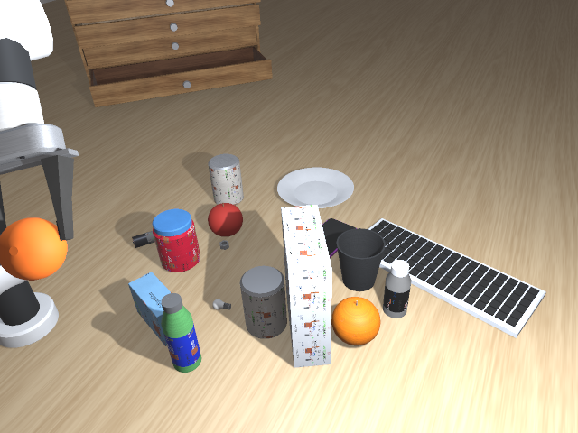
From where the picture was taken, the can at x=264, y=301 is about seventy-six centimetres away.
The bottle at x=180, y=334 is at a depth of seventy-two centimetres.
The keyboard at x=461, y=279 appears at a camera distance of ninety centimetres.
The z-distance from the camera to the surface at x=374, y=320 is seventy-seven centimetres.
